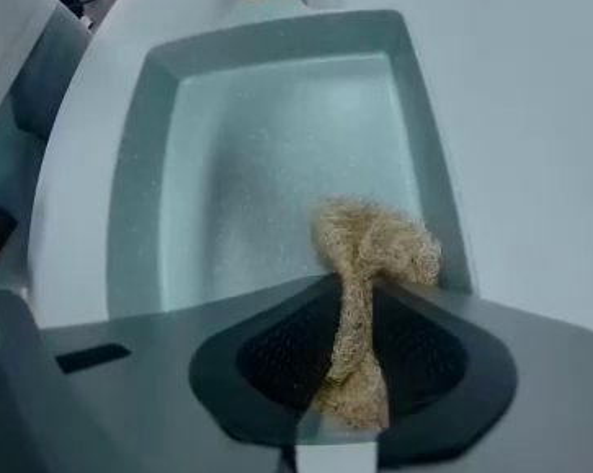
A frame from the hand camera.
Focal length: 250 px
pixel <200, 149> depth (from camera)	13.8cm
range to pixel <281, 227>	12.6cm
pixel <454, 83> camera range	10.3cm
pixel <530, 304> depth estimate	9.2cm
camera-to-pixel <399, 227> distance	10.8cm
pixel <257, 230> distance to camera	12.9cm
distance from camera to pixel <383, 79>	11.2cm
